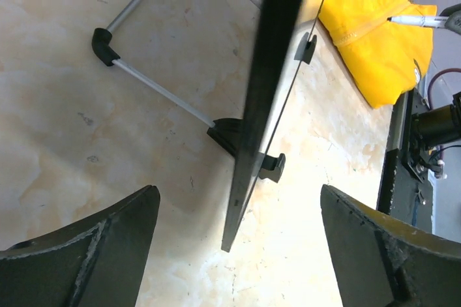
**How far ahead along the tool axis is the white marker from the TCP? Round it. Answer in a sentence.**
In the pointing direction, the distance still to close between the jaws and the white marker is 0.18 m.

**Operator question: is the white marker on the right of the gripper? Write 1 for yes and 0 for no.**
1

